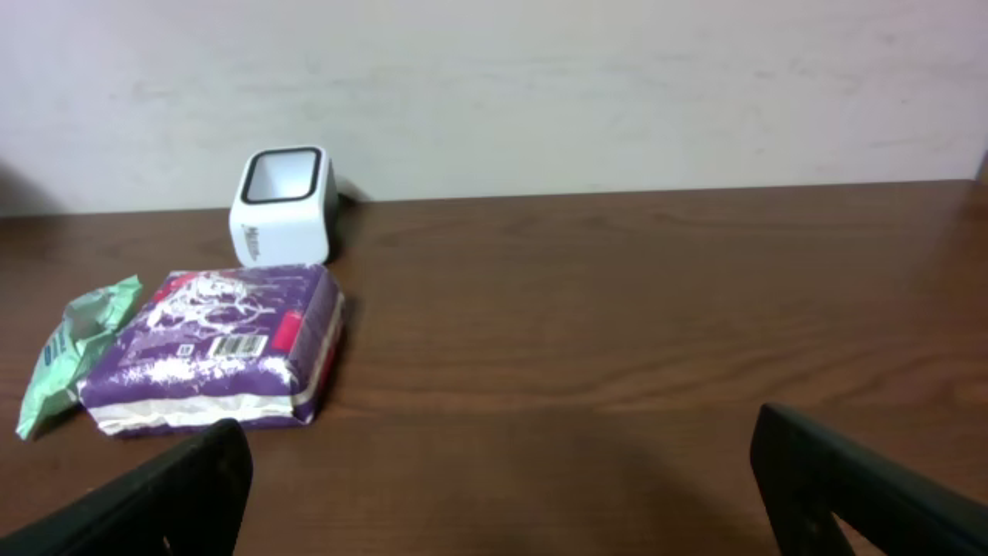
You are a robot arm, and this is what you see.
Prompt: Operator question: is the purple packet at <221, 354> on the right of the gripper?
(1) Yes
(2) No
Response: (2) No

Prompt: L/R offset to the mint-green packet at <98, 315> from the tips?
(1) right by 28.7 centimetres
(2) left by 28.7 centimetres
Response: (2) left by 28.7 centimetres

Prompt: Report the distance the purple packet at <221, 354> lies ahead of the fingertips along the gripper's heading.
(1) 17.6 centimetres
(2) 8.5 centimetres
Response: (1) 17.6 centimetres

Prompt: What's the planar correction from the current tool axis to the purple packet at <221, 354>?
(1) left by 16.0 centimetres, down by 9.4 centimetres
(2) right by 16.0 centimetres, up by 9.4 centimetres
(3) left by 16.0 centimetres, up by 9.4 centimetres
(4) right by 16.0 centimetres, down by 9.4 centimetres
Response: (1) left by 16.0 centimetres, down by 9.4 centimetres

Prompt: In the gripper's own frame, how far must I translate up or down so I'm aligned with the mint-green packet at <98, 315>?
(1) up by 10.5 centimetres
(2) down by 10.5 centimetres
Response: (2) down by 10.5 centimetres

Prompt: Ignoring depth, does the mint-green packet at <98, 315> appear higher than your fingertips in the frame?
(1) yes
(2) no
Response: (1) yes

